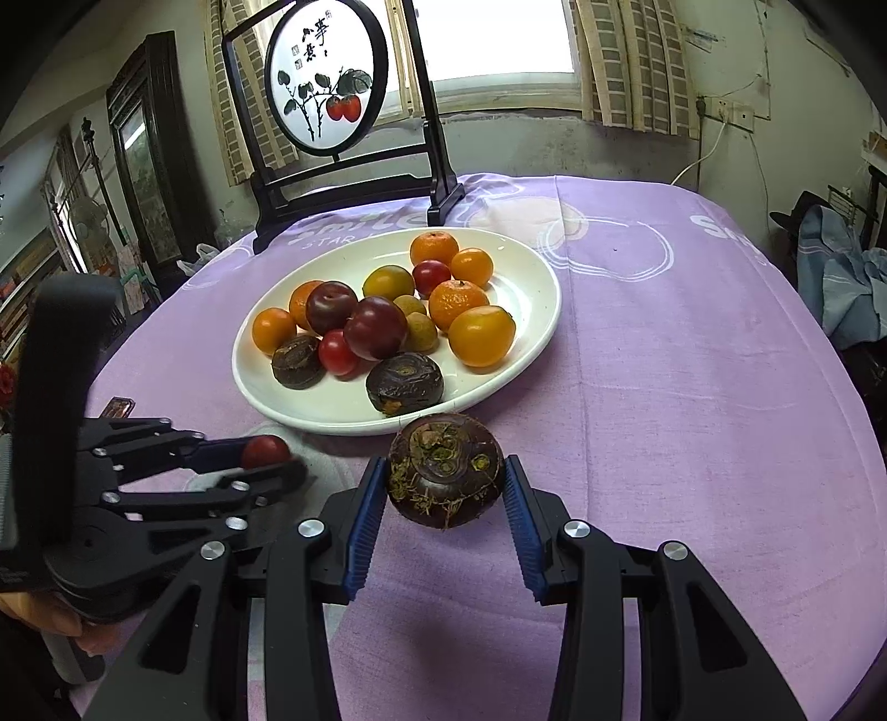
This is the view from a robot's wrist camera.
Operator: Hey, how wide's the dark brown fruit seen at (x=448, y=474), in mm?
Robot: It measures about 38mm.
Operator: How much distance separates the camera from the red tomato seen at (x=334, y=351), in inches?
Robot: Roughly 8.4in from the viewpoint.
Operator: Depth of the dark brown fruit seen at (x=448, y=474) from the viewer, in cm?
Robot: It's about 10.7cm away.
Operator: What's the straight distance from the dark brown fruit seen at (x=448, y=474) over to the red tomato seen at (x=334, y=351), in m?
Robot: Looks like 0.139m.
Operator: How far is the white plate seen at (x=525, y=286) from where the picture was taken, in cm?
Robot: About 26.4cm from the camera.
